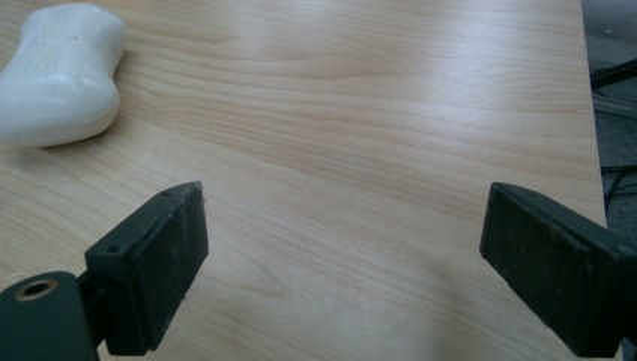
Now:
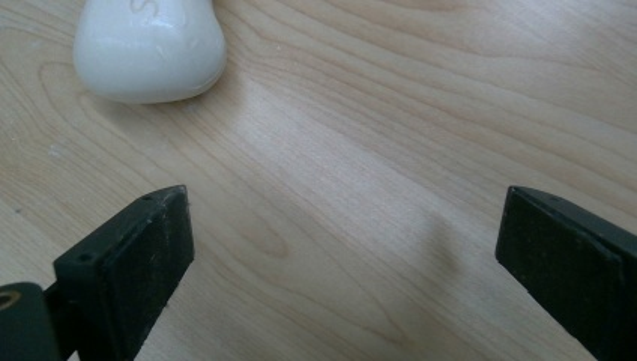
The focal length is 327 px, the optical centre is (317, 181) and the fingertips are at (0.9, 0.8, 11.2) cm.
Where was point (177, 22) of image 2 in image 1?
[70, 73]
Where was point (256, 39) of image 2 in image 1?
[152, 97]
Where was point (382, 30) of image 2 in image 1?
[251, 76]
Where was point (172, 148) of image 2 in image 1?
[73, 179]
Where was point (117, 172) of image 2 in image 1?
[18, 205]
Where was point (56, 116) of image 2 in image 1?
out of view
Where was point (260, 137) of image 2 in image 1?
[167, 164]
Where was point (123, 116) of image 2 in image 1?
[30, 163]
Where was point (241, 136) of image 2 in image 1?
[145, 165]
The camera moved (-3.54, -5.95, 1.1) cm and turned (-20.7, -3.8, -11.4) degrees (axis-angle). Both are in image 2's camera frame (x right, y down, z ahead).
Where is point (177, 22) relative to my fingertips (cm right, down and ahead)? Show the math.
In image 1: (70, 73)
Lens distortion: small
With the camera's turn undone = (70, 73) rotated by (20.7, 3.8, 11.4) degrees = (91, -132)
Shift in y = -132 - 22 = -154 px
Pixels from centre = -132 - 181 = -313 px
Depth = (focal length · move down - pixels from centre · move ahead) / shift = (327 · (-5.95) - (-313) · 1.1) / (-154) = (-1945.65 - (-344.3)) / (-154) = -1601.35 / (-154) = 10.4 cm
Right of the camera = (x - centre x) · depth / focal length = (177 - 317) · 10.4 / 327 = -4.5 cm
Down from the camera = (y - centre y) · depth / focal length = (22 - 181) · 10.4 / 327 = -5.1 cm
From the fingertips = (right, down, depth) - fingertips = (-4.5, -5.1, 10.4) - (0.9, 0.8, 11.2) = (-5.4, -5.9, -0.8) cm
Between the fingers? no
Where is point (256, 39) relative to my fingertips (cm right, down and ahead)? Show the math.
In image 1: (152, 97)
Lens distortion: small
With the camera's turn undone = (152, 97) rotated by (20.7, 3.8, 11.4) degrees = (184, -80)
Shift in y = -80 - 39 = -119 px
Pixels from centre = -80 - 181 = -261 px
Depth = (focal length · move down - pixels from centre · move ahead) / shift = (327 · (-5.95) - (-261) · 1.1) / (-119) = (-1945.65 - (-287.1)) / (-119) = -1658.55 / (-119) = 13.9 cm
Right of the camera = (x - centre x) · depth / focal length = (256 - 317) · 13.9 / 327 = -2.6 cm
Down from the camera = (y - centre y) · depth / focal length = (39 - 181) · 13.9 / 327 = -6.0 cm
From the fingertips = (right, down, depth) - fingertips = (-2.6, -6.0, 13.9) - (0.9, 0.8, 11.2) = (-3.5, -6.8, 2.7) cm
Between the fingers? no
